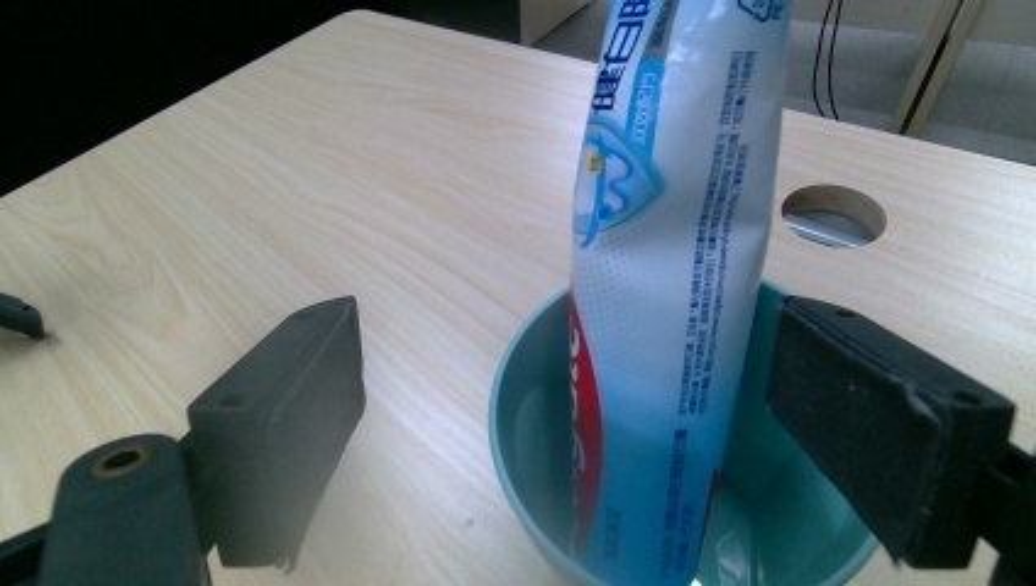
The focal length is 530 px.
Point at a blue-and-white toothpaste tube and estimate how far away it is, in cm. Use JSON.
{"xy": [678, 159], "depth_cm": 10.9}
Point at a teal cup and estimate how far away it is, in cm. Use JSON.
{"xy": [790, 538], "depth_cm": 15.7}
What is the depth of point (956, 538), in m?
0.065
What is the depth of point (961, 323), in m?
0.226
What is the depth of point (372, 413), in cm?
24.9
